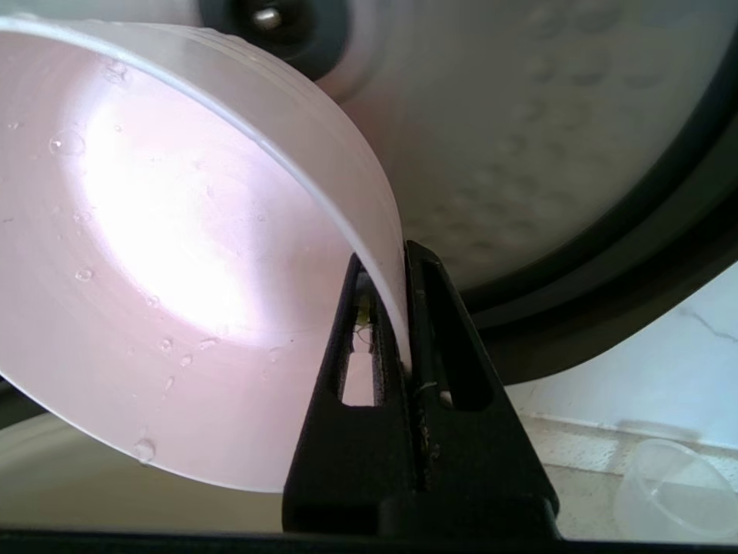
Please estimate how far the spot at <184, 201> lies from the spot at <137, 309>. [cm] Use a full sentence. A straight line from the spot at <184, 201> to the spot at <137, 309> would be 4.2 centimeters long.
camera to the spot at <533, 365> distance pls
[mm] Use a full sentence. Relative to the camera, the spot at <533, 365> sits at a depth of 211 millimeters.
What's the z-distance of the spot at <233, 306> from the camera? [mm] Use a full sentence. The camera sees the spot at <233, 306> at a depth of 178 millimeters.
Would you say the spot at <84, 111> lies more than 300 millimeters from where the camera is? No
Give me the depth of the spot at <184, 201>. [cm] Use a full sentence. Measured from the camera, the spot at <184, 201> is 16.0 centimeters away.
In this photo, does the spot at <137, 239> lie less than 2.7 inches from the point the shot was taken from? No
